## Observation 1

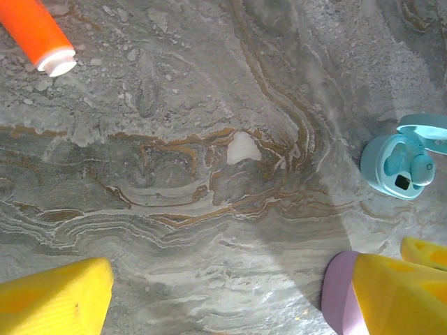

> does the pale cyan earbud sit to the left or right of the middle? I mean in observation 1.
right
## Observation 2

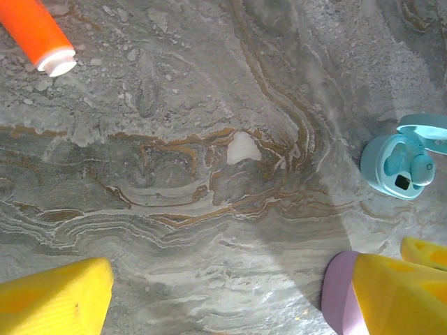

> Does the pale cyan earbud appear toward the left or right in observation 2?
right
